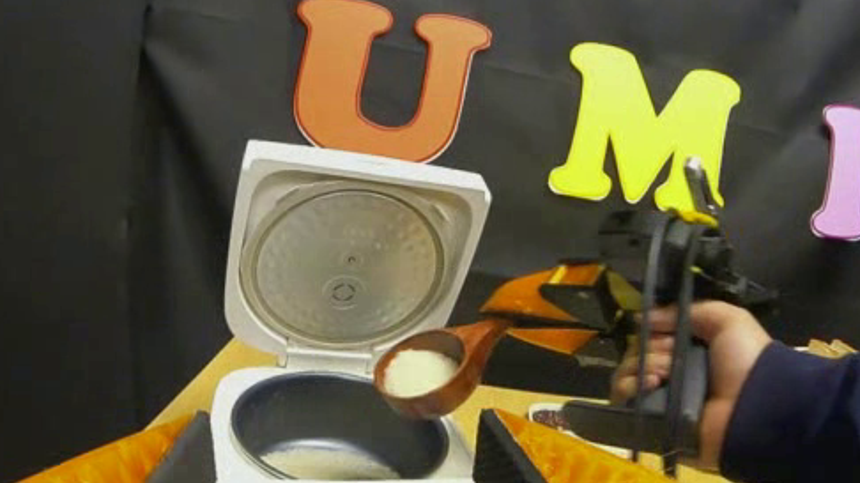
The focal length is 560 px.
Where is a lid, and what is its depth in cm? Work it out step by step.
Pixel: (351, 223)
Endpoints: (230, 246), (462, 279)
Span in pixels = √((462 − 230)² + (279 − 246)²) = 234 px
True span ≈ 21.7 cm
Depth = focal length × true span ÷ span in pixels = 560 × 21.7 ÷ 234 = 51.9 cm
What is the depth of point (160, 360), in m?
0.921
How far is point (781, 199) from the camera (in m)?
0.816
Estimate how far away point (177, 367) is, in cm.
92.3
